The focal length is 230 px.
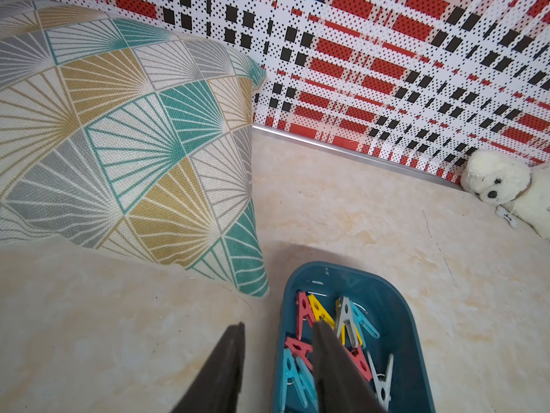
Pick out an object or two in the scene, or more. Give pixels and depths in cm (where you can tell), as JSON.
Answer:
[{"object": "table", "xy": [86, 321], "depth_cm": 25.4}, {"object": "storage box", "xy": [403, 296]}]

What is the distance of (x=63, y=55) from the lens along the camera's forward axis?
0.718 ft

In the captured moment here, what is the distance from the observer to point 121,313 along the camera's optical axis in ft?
0.87

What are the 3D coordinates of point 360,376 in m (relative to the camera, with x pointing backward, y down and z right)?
(-0.066, 0.045, 0.024)

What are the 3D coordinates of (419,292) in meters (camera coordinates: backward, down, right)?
(-0.392, 0.135, 0.244)

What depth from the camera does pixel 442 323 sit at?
370mm

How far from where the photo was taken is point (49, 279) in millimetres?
265

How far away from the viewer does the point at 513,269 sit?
48.4 centimetres

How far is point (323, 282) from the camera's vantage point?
32.2 centimetres

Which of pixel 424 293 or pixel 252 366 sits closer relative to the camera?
pixel 252 366

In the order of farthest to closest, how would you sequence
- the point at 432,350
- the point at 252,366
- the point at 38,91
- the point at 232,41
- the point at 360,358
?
the point at 232,41 > the point at 432,350 > the point at 360,358 > the point at 252,366 > the point at 38,91

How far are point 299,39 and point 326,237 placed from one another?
34.8 centimetres

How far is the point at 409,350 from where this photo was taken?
278mm

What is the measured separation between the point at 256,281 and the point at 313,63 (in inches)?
16.69

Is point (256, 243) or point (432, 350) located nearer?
point (256, 243)

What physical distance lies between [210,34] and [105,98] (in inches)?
12.35

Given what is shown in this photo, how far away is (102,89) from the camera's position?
0.21m

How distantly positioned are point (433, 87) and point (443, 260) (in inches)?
13.09
